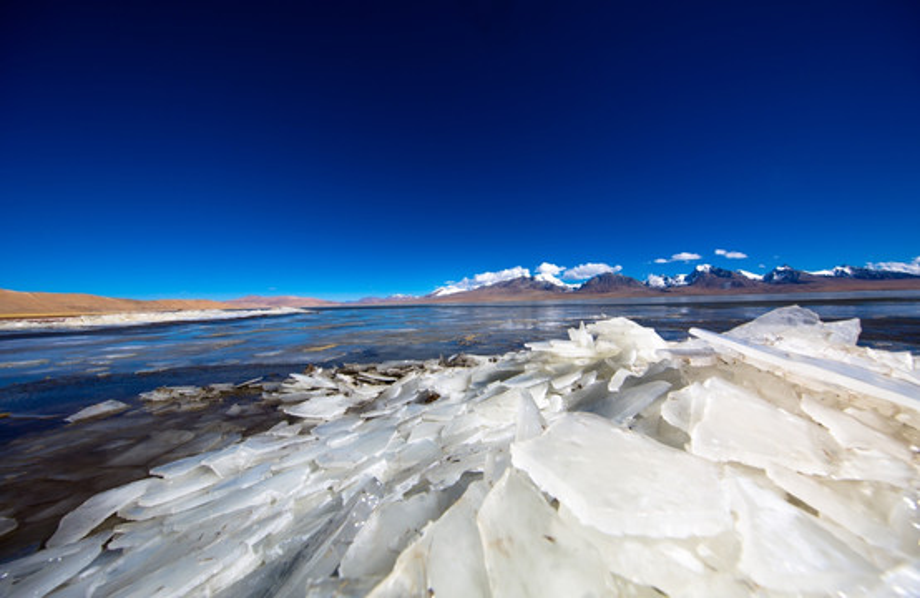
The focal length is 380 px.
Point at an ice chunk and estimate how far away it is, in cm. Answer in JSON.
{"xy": [625, 480], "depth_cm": 68.0}
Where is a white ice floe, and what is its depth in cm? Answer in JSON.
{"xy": [98, 411], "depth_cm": 204.8}
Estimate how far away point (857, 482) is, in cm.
71.9
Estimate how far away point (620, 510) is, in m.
0.639
